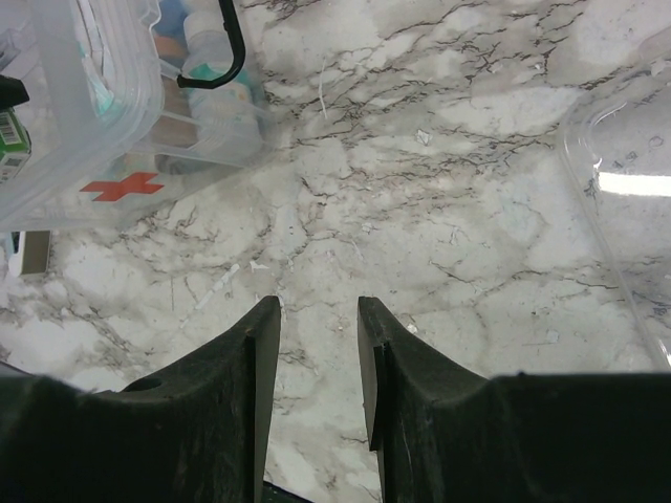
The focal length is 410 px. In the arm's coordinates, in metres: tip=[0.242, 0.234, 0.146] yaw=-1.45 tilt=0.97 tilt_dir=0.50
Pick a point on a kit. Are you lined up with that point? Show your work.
Kit: pixel (84, 136)
Spot straight below the gripper: (421, 279)
Offset right in the image ≈ -0.141 m
Offset up in the image ≈ 0.080 m
Image right, in the arm's axes = (cos(yaw), sin(yaw)) = (cos(-1.45), sin(-1.45)) = (0.121, -0.993)
Image up, in the arm's axes = (-sin(yaw), cos(yaw)) = (0.993, 0.121)
Move = offset right × image right + offset up × image up = -0.141 × (0.121, -0.993) + 0.080 × (0.993, 0.121) = (0.062, 0.150) m
Goal = tip + move = (0.242, 0.234) + (0.062, 0.150) = (0.304, 0.384) m
Distance to move = √(0.062² + 0.150²) = 0.162 m
Lined up (within 0.02 m)? 0.162 ≥ 0.02, so no
